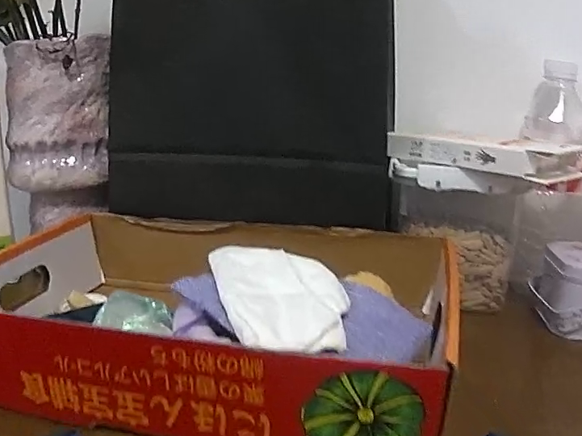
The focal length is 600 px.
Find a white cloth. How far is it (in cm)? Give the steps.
Location: (279, 299)
Edges: (219, 296), (349, 304)
Apparent span = sqrt((349 - 219)^2 + (304 - 296)^2) = 130 px
Real span: about 7.6 cm
Distance = focal length * real span / apparent span = 600 * 7.6 / 130 = 35.1 cm
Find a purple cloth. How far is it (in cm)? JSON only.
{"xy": [383, 329], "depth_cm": 35.5}
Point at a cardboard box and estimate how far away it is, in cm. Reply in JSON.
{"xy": [216, 398], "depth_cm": 29.8}
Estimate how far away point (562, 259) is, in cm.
45.2
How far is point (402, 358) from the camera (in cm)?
34.9
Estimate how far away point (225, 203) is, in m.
0.51
